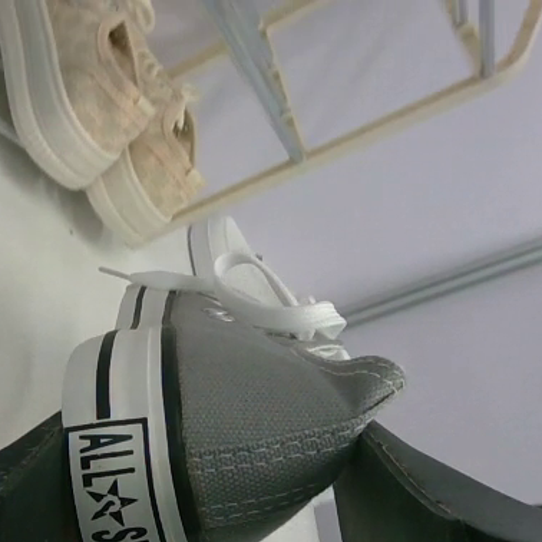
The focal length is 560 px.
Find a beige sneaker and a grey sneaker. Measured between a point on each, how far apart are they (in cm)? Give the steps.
Beige sneaker: pixel (73, 70), depth ≈ 38.4 cm
Grey sneaker: pixel (207, 423), depth ≈ 11.1 cm
Gap across the image ≈ 22.4 cm
Depth gap = 38.4 - 11.1 = 27.3 cm
Straight-line distance = sqrt(gap across the image^2 + depth gap^2) = sqrt(22.4^2 + 27.3^2) = 35.3 cm
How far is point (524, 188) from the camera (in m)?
0.817
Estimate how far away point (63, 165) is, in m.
0.404
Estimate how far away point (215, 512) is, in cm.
11.2
